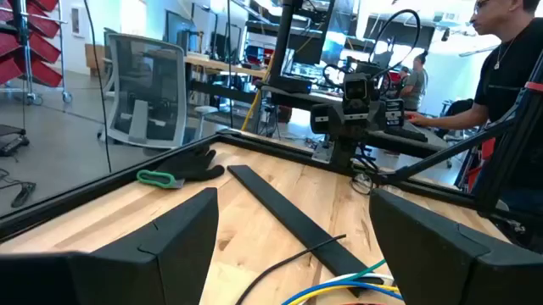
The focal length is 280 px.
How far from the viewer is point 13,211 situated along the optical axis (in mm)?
339

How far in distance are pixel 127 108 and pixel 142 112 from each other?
0.12 meters

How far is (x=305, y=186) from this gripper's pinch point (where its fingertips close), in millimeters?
505

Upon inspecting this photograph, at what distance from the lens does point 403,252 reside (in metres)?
0.08

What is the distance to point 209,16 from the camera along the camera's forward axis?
4.26m

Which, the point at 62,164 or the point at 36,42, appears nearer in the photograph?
the point at 62,164

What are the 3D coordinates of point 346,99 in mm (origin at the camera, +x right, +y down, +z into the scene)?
(150, -116, 568)

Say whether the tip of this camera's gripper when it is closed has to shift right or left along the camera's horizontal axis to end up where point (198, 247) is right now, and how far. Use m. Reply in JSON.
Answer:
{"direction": "left", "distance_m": 0.032}

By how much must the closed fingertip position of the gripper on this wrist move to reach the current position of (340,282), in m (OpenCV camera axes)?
(0.071, 0.135, 0.221)

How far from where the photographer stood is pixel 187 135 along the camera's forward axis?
6.332ft

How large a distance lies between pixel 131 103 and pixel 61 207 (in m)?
1.53

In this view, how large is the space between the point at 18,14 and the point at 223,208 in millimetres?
4316

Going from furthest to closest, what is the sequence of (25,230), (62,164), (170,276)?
(62,164) > (25,230) > (170,276)

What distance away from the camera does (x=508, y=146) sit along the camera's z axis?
2.130ft

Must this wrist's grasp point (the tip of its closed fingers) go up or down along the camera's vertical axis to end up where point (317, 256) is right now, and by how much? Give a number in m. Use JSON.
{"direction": "down", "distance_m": 0.124}

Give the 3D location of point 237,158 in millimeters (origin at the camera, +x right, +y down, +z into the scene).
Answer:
(-93, 9, 699)

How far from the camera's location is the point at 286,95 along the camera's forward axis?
3.733 ft

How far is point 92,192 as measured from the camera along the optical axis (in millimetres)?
430

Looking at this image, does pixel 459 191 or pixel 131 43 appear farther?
pixel 131 43

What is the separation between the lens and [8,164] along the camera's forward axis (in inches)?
85.49

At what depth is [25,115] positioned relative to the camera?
3249 mm

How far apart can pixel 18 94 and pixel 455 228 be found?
5174mm

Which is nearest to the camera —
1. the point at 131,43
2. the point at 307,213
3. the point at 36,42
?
the point at 307,213

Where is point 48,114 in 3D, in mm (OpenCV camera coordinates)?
(-2839, -513, 3431)

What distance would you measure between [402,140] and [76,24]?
17.774ft

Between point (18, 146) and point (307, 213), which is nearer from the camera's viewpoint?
point (307, 213)

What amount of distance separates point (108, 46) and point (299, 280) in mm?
1822
